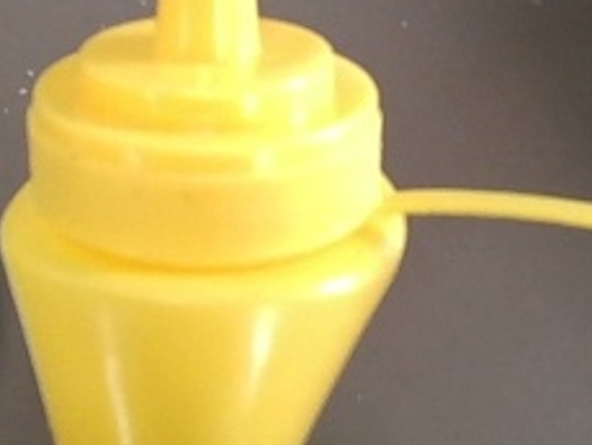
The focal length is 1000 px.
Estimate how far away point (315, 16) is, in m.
0.500
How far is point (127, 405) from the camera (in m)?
0.103
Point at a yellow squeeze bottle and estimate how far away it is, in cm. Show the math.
Position in the image: (202, 235)
Edge pixels: (24, 187), (358, 336)
Size in the image = √((358 - 24)² + (336 - 187)²) = 366 px
True size ≈ 4.0 cm
Depth = focal length × true size / size in the image = 1000 × 4.0 / 366 = 10.9 cm
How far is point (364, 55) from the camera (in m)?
0.504
